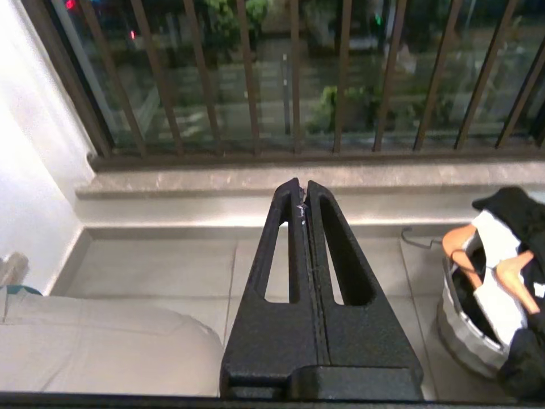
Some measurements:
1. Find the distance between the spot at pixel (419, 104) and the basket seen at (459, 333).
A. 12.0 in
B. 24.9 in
B
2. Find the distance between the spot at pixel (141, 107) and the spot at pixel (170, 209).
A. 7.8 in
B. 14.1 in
B
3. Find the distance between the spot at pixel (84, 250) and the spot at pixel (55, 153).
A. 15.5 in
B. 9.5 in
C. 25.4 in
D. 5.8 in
A
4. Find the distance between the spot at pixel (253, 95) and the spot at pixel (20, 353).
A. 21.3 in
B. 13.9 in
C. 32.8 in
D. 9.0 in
C
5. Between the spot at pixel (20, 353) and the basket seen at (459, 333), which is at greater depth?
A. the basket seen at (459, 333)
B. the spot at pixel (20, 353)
A
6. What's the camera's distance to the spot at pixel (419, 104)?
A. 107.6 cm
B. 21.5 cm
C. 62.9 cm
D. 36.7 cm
A
